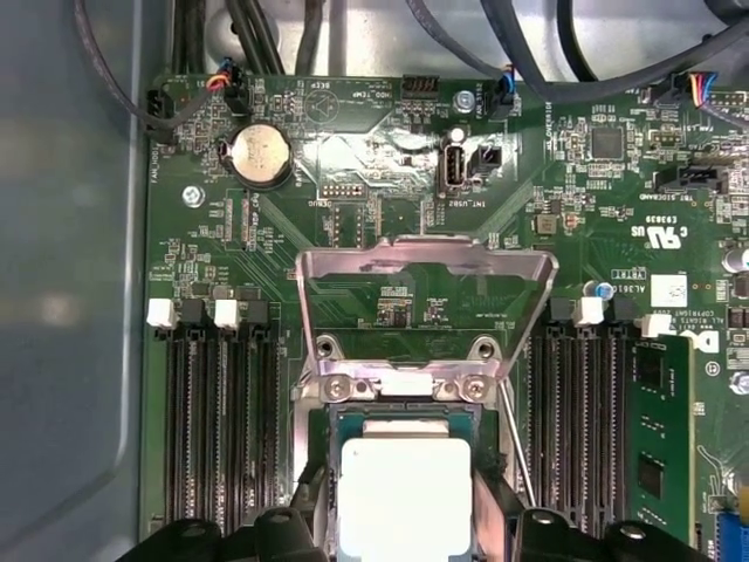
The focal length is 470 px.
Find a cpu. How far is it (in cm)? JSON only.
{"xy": [404, 492], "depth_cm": 14.5}
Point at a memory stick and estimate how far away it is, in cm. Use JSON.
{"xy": [657, 411], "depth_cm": 14.3}
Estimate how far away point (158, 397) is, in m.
0.157
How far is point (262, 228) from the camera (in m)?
0.162
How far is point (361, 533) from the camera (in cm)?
14.6
